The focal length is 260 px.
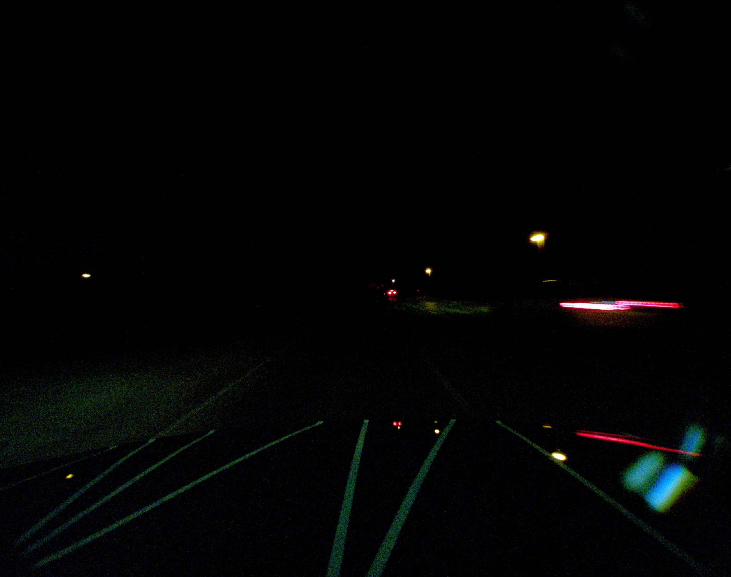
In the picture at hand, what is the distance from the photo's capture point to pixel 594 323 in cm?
558

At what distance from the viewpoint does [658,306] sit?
4.79 m

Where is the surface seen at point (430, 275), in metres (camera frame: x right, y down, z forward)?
(10.09, -2.47, 40.74)

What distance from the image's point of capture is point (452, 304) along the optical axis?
23.4 meters

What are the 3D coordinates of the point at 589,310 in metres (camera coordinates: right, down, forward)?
(4.96, 0.44, 5.71)

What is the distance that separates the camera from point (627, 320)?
5.00 metres

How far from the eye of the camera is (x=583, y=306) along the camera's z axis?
19.4 ft

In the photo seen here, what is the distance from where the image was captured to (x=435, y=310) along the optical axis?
18.5 meters

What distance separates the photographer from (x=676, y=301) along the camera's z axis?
4.85 m

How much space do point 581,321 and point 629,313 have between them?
989 millimetres

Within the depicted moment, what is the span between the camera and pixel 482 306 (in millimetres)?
19482

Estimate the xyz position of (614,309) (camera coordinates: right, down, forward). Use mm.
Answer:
(5061, 373, 5251)

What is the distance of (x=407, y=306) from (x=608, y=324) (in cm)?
1857

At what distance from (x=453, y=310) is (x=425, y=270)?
32716mm

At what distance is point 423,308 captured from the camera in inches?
818
